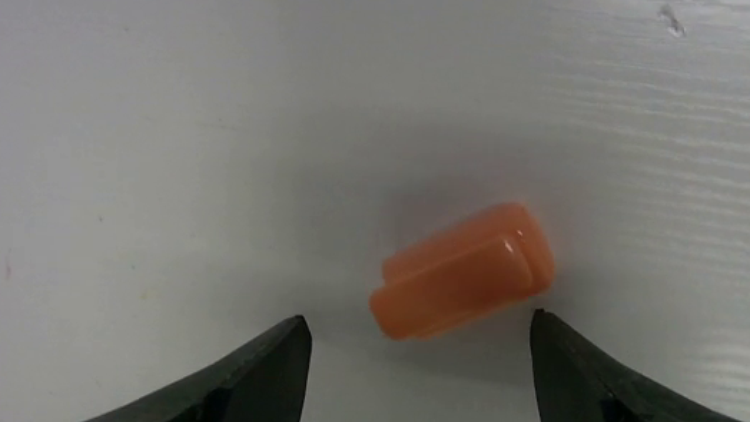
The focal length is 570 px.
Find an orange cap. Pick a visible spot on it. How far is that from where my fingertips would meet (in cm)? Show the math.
Where the fingertips would meet: at (419, 327), depth ≈ 14.9 cm
Orange cap: at (485, 263), depth ≈ 13.2 cm
Ahead = object depth - fingertip depth = 13.2 - 14.9 = -1.7 cm
Right of the fingertips ≈ 1.6 cm
Down from the fingertips ≈ -1.7 cm
Distance = √(ahead² + right² + down²) = √((-1.7)² + 1.6² + (-1.7)²) = 2.9 cm
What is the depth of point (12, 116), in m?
0.169
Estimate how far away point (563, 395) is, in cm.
11.1
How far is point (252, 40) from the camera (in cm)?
14.6
